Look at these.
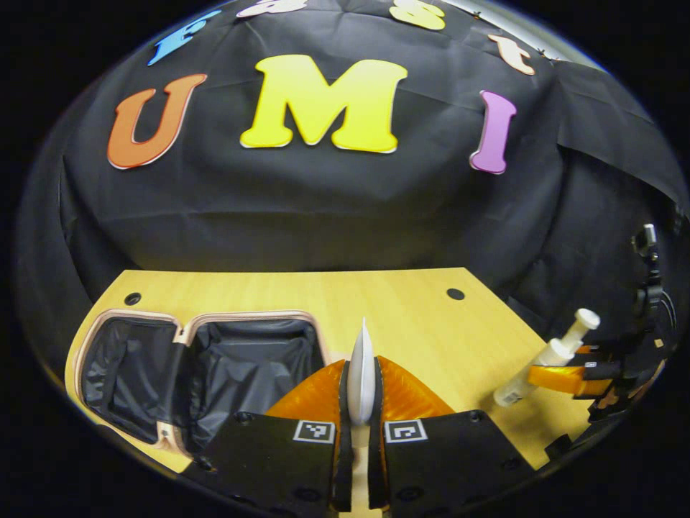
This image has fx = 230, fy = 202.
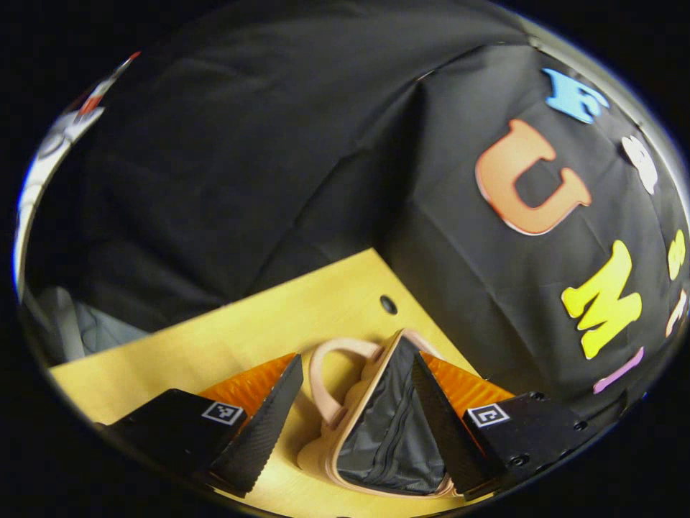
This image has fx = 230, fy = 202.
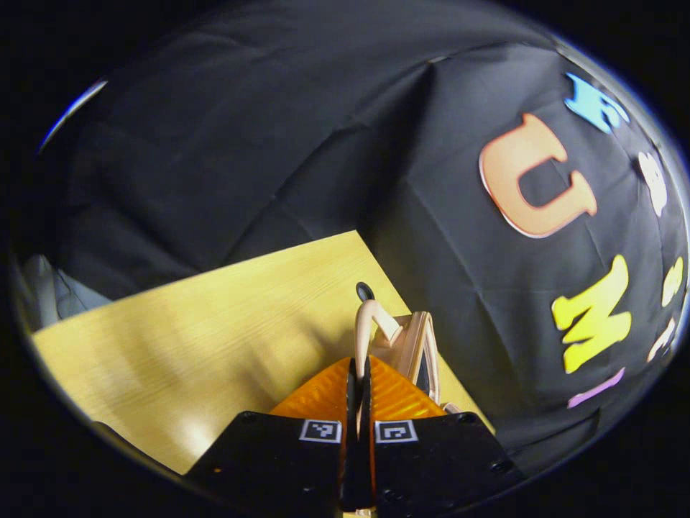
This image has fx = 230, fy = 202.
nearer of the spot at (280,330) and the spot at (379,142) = The spot at (280,330)
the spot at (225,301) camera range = 21.3 centimetres
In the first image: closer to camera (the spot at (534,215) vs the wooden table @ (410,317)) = The wooden table @ (410,317)
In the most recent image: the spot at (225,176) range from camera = 42.8 centimetres
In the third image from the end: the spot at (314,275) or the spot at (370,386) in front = The spot at (370,386)
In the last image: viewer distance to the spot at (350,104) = 37.9 centimetres
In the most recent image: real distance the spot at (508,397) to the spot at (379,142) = 89.6 centimetres
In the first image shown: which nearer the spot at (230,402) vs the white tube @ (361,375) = The white tube @ (361,375)
